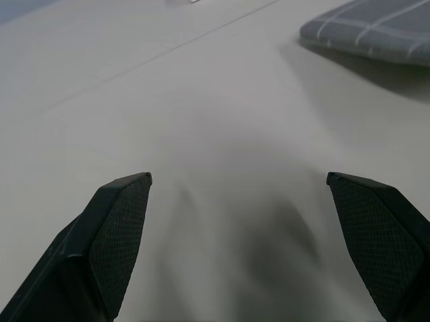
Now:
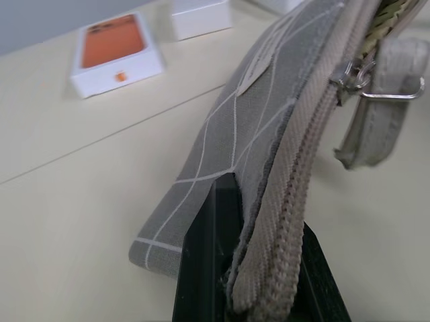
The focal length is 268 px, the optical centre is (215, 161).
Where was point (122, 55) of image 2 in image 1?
out of view
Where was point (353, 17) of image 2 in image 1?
out of view
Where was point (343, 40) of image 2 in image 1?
out of view
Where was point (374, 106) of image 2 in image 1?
out of view
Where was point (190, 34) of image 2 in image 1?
out of view
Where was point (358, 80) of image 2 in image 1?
out of view
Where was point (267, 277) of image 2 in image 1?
out of view
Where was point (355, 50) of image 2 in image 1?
out of view
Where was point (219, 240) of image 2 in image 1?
on the gripper
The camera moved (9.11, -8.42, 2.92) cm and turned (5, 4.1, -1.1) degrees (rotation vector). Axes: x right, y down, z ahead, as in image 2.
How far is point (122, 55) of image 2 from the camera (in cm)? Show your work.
In image 1: out of view, so can't triangulate
Estimated depth ≈ 29.5 cm
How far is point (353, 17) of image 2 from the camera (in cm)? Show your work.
In image 1: out of view, so can't triangulate
Estimated depth ≈ 7.8 cm
